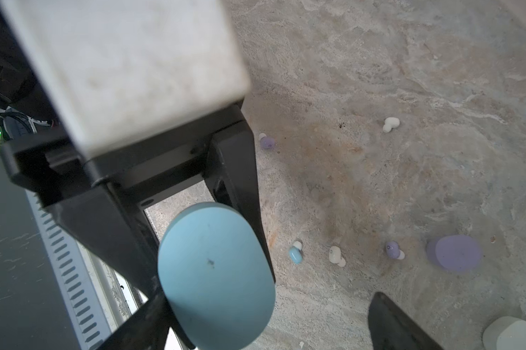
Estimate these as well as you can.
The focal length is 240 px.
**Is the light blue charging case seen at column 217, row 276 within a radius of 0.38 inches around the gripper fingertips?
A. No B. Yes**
A

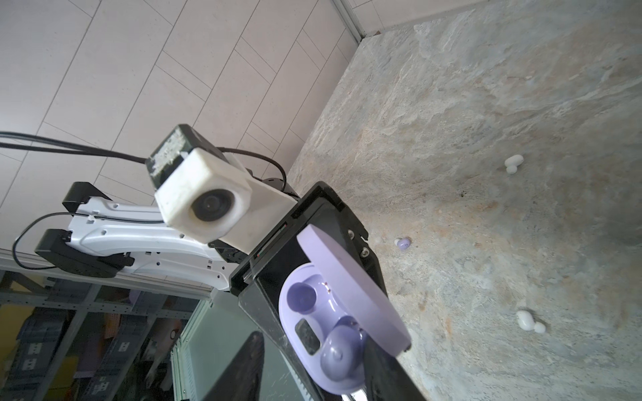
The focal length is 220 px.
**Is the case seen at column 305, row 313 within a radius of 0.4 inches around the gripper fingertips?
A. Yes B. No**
B

